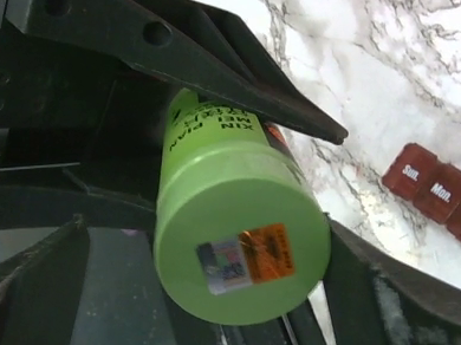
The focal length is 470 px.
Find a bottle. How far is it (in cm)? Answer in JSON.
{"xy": [240, 247], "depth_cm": 12.7}
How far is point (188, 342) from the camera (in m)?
0.473
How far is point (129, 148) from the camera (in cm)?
21.5
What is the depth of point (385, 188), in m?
0.376
